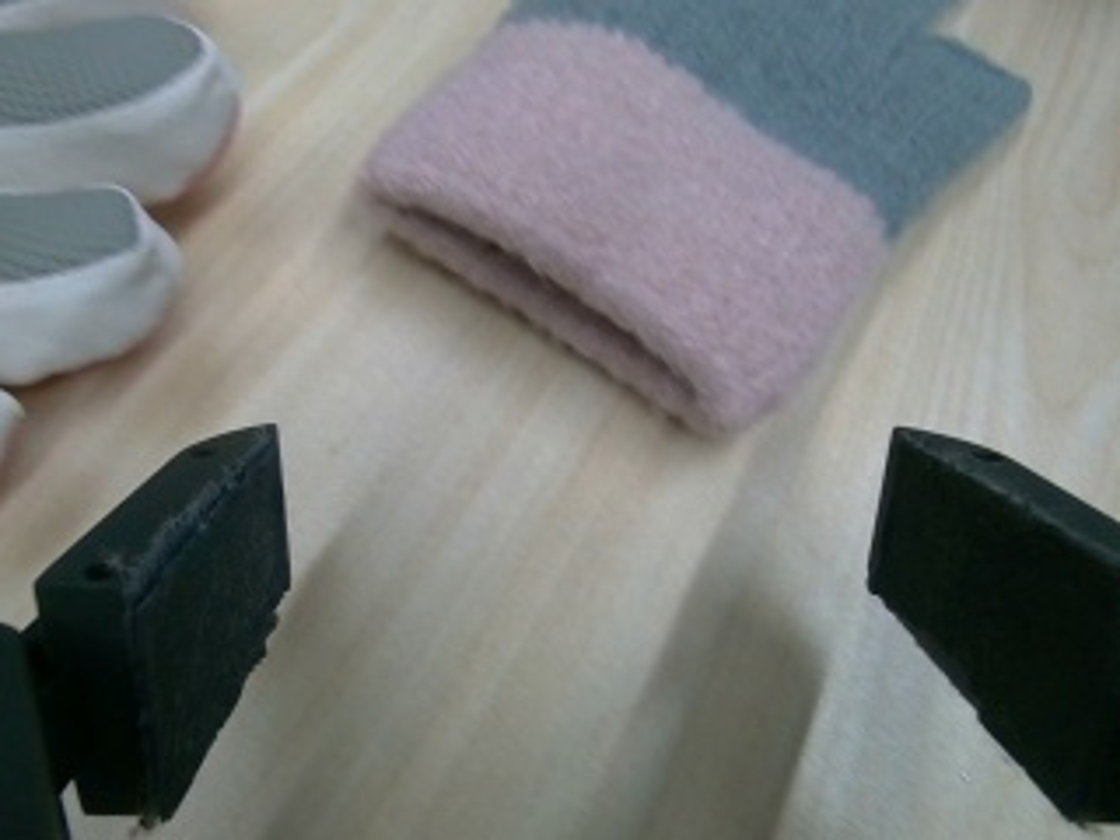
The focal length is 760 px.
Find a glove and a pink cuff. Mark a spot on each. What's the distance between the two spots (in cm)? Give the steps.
Glove: pixel (666, 169), depth ≈ 12.9 cm
Pink cuff: pixel (568, 176), depth ≈ 12.3 cm
Difference across the image ≈ 1.7 cm
Depth difference = 12.9 - 12.3 = 0.6 cm
Distance = √(difference across the image² + depth difference²) = √(1.7² + 0.6²) = 1.8 cm
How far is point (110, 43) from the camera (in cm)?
11.2
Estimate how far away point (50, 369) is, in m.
0.108
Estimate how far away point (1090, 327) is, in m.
0.140
